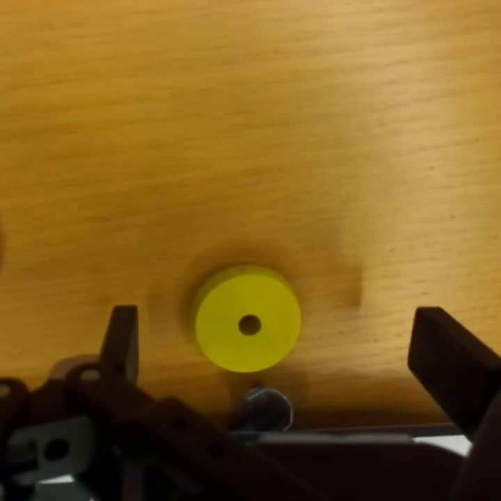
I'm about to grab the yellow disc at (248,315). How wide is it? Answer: approximately 3.6 cm
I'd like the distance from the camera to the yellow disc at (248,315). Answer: approximately 17.3 cm
